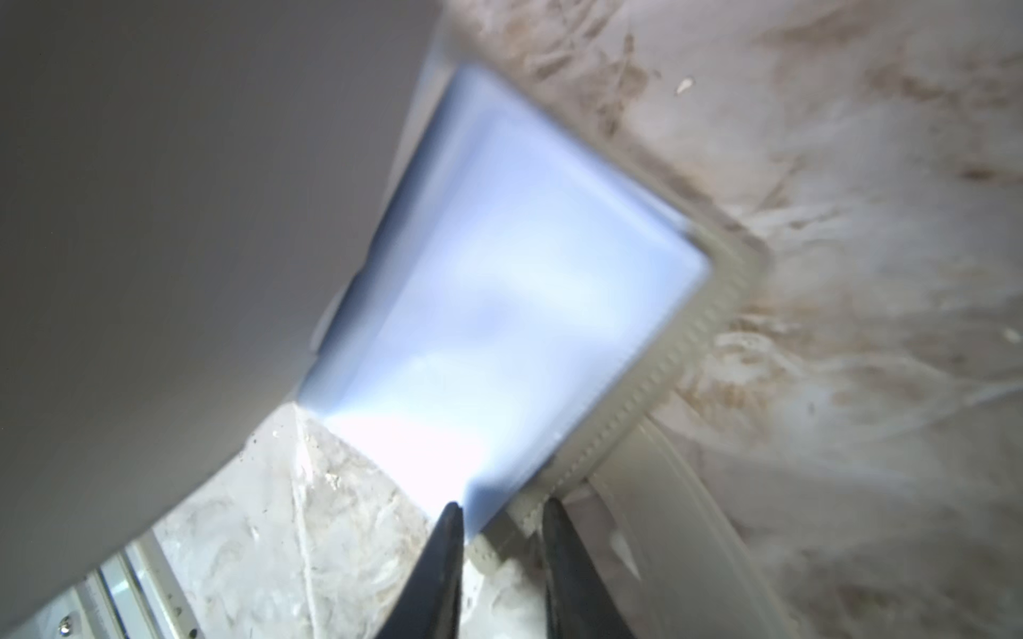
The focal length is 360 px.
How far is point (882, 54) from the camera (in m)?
0.072
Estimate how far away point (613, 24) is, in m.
0.094
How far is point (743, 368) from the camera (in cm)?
8.0
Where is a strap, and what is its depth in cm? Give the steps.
Location: (708, 593)
Edge pixels: (640, 577), (727, 522)
Size in pixels = sqrt((727 - 640)**2 + (577 - 522)**2) = 103 px
Physical size ~ 2.4 cm
Depth = focal length * physical size / size in pixels = 360 * 2.4 / 103 = 8.4 cm
